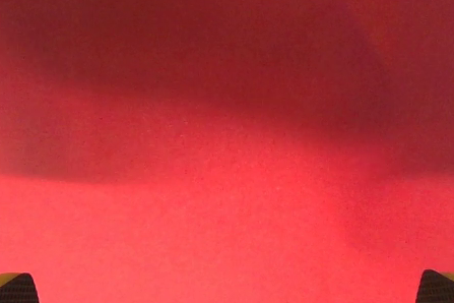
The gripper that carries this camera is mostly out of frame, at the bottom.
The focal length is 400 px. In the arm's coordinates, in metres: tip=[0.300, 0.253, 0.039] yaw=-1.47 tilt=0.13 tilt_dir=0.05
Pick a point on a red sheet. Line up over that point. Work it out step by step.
Red sheet: pixel (225, 141)
Where the gripper would land: (226, 221)
Error right in the picture ≈ 0.001 m
Error up in the picture ≈ 0.026 m
Picture right, in the arm's axes = (cos(yaw), sin(yaw)) = (cos(-1.47), sin(-1.47)) = (0.101, -0.995)
Picture up, in the arm's axes = (-sin(yaw), cos(yaw)) = (0.995, 0.101)
Move = error right × picture right + error up × picture up = 0.001 × (0.101, -0.995) + 0.026 × (0.995, 0.101) = (0.026, 0.002) m
Target = tip + move = (0.300, 0.253) + (0.026, 0.002) = (0.326, 0.255) m
Length of the move = √(0.026² + 0.002²) = 0.026 m
Already lined up (within 0.02 m)? 0.026 ≥ 0.02, so no
